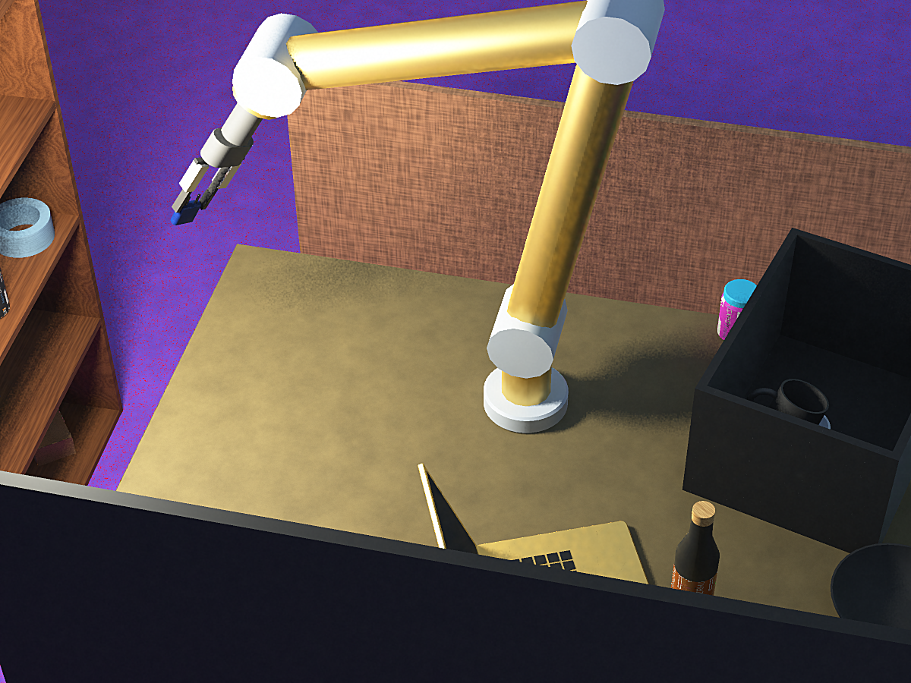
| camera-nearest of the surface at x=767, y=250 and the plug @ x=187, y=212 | the plug @ x=187, y=212 |
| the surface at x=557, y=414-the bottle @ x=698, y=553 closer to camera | the bottle @ x=698, y=553 |
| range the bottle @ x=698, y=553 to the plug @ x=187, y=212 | 0.93 metres |
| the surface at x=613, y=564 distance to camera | 2.49 metres |
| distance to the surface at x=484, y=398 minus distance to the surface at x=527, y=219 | -0.58 metres |
